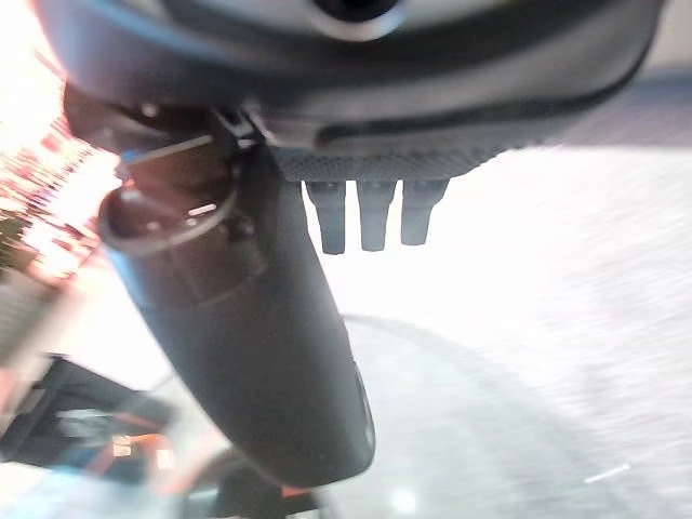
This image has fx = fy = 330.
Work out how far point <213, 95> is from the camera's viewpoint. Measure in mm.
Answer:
54 millimeters
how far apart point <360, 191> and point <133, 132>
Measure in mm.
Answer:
59 millimeters
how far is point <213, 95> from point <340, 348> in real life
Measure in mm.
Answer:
63 millimeters
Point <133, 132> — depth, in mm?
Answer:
57 millimeters
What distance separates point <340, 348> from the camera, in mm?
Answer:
86 millimeters
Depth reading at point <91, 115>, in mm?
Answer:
57 millimeters
